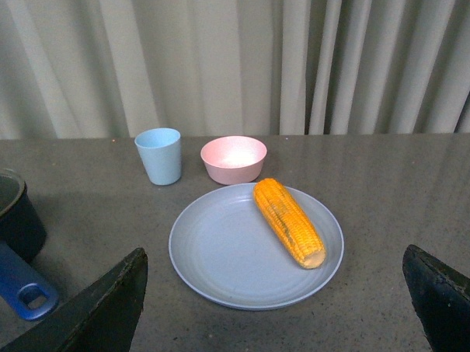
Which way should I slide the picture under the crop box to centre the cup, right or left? right
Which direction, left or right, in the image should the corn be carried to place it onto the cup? left
